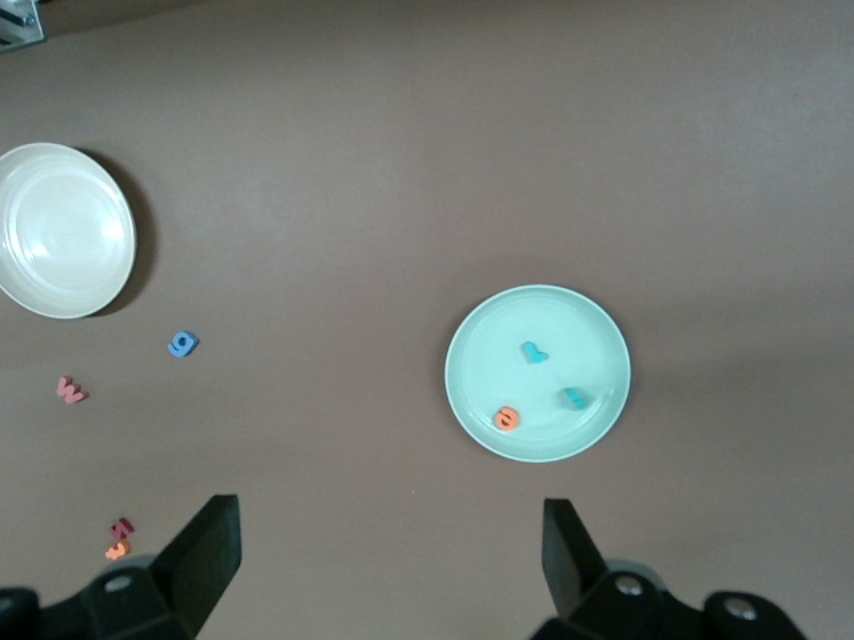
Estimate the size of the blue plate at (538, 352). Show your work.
Actual span: about 19.8 cm
Edges: (446, 374), (630, 374)
Apparent span = 630 - 446 = 184 px
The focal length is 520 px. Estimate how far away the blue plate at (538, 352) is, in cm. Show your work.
Depth = focal length * actual span / apparent span = 520 * 19.8 / 184 = 56.0 cm
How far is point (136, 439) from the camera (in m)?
0.652
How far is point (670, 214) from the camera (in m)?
0.538
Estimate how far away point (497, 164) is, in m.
0.548
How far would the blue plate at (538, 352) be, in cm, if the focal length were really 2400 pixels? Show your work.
Depth = focal length * actual span / apparent span = 2400 * 19.8 / 184 = 258.3 cm
